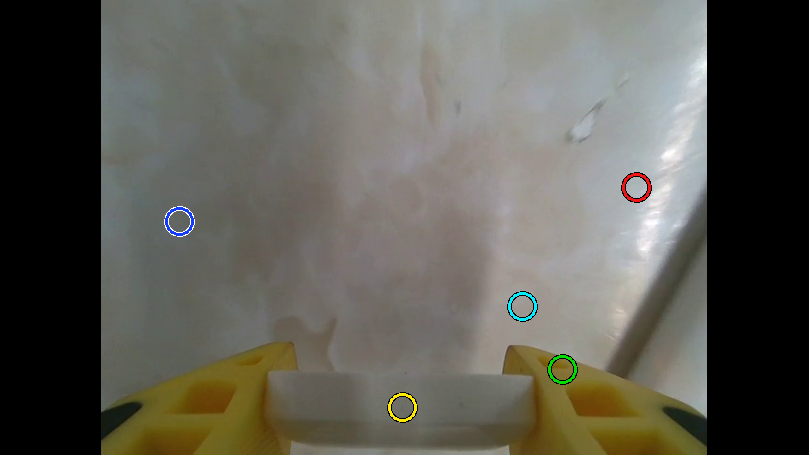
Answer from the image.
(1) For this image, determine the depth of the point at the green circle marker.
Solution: 7.8 cm
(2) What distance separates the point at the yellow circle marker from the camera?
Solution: 6.6 cm
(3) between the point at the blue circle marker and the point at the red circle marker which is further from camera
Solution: The point at the blue circle marker
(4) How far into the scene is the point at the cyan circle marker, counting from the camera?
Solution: 12.6 cm
